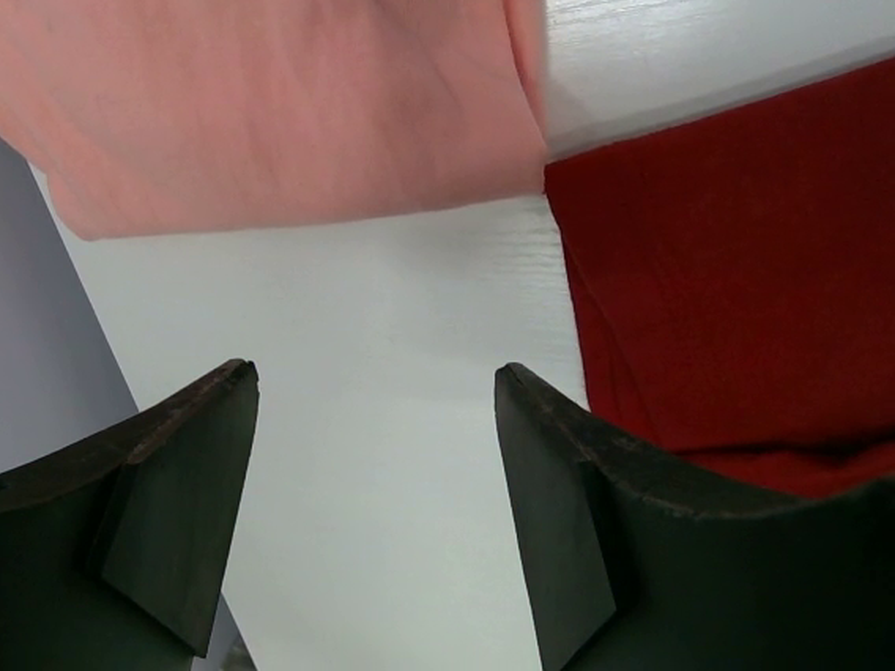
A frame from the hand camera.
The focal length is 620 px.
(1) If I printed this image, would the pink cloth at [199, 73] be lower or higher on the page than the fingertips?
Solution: The pink cloth at [199, 73] is higher in the image.
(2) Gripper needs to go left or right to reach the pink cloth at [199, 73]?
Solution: Left!
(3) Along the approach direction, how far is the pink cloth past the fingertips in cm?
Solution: Estimated 7.5 cm.
